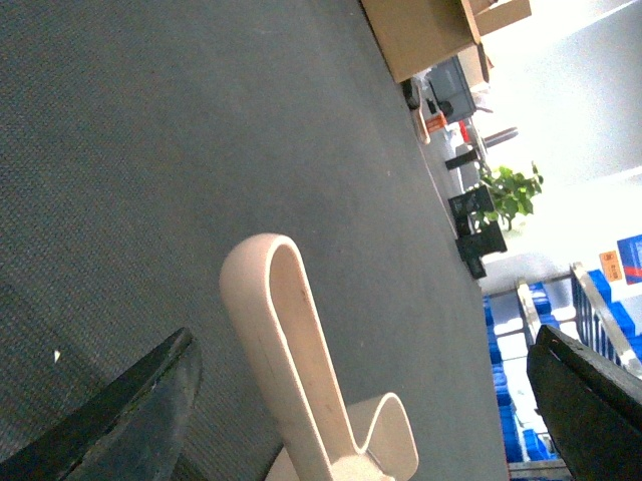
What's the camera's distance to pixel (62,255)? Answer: 6.3 inches
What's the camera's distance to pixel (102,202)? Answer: 7.2 inches
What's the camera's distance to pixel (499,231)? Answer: 45.0 inches
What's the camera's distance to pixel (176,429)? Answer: 3.4 inches
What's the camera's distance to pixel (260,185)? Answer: 12.6 inches
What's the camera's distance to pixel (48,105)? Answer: 6.9 inches
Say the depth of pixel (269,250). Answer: 4.8 inches
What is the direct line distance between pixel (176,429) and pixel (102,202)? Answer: 5.3 inches
